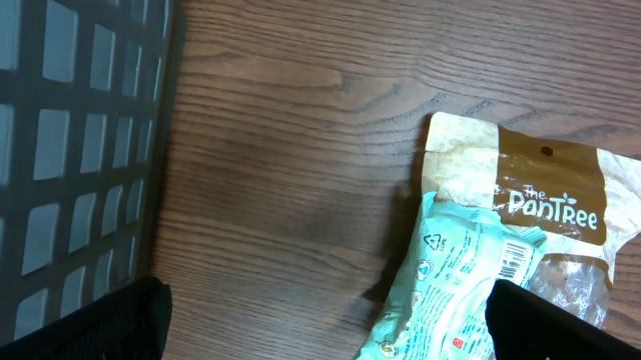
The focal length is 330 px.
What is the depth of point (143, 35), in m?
0.164
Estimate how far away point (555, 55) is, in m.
0.214
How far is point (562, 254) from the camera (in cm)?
19.5
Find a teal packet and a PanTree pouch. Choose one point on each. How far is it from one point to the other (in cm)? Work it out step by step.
Teal packet: at (466, 253), depth ≈ 18.0 cm
PanTree pouch: at (557, 185), depth ≈ 19.5 cm
Difference in the image plane ≈ 7.3 cm
Depth difference = 19.5 - 18.0 = 1.5 cm
Straight-line distance = √(difference in the image plane² + depth difference²) = √(7.3² + 1.5²) = 7.5 cm
